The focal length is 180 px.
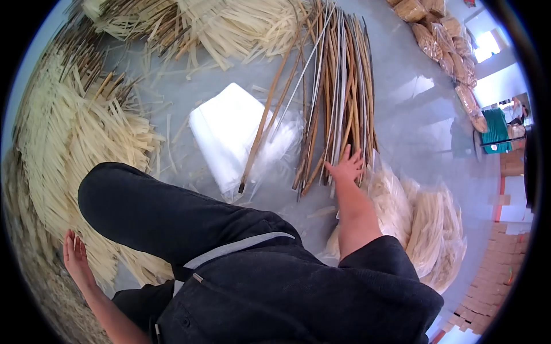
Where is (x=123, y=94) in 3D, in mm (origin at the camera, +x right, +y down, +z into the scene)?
(-680, -345, 547)

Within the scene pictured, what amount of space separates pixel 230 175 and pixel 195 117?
297 mm

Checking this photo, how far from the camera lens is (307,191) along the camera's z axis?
71.3cm

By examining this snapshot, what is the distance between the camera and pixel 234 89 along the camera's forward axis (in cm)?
94.0

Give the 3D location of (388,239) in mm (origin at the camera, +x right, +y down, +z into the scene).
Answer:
(136, 81, 156)

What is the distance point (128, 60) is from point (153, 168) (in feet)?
2.521

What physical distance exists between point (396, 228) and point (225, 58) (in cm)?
102.7

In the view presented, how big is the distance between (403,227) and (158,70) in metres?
1.328

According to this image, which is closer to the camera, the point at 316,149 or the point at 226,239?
the point at 226,239

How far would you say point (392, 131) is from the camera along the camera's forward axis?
0.788 m

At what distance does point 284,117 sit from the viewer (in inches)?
27.75

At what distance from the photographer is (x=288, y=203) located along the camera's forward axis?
2.332 ft

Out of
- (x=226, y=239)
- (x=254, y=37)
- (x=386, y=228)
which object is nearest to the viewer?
(x=226, y=239)

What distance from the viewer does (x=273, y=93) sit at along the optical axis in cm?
73.8

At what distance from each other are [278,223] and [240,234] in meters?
0.095

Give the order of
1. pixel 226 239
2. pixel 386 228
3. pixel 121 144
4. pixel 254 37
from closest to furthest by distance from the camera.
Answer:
1. pixel 226 239
2. pixel 386 228
3. pixel 121 144
4. pixel 254 37

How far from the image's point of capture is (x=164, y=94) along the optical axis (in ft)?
2.244

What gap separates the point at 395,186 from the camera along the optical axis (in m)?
0.506

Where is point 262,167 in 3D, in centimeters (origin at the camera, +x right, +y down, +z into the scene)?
(-2.9, -0.6, 67.6)

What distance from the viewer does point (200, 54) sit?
711 mm

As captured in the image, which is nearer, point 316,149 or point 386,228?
point 386,228

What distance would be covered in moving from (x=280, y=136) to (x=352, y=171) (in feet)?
1.002

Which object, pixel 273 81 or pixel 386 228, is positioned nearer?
pixel 386 228
